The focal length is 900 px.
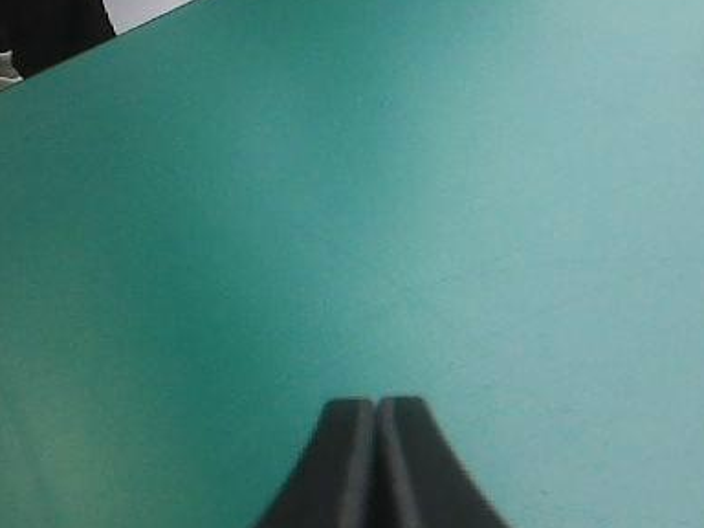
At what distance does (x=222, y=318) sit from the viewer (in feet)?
1.851

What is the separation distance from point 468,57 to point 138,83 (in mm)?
249

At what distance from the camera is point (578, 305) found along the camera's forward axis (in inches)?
20.18

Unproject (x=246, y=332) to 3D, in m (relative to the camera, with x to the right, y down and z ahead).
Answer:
(-0.064, 0.042, 0.555)

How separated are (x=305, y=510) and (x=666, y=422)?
1.378 feet

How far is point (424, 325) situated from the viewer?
52.9 cm

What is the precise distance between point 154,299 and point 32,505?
0.137m

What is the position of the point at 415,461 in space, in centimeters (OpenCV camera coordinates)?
(0.7, 2.1, 9.8)

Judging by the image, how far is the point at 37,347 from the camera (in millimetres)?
586

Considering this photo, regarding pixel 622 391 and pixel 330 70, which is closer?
pixel 622 391

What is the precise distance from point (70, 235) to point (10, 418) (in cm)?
12.9

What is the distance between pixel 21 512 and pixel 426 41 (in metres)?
0.398

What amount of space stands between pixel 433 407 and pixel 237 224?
0.605 ft

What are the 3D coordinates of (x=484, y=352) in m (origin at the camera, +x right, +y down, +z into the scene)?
(0.075, 0.050, 0.512)

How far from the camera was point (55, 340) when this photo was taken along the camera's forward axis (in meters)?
0.584

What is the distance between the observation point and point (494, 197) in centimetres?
56.0

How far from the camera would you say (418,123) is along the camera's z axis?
60.1 centimetres

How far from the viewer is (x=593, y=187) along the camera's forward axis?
1.794 ft

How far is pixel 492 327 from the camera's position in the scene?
0.518 m
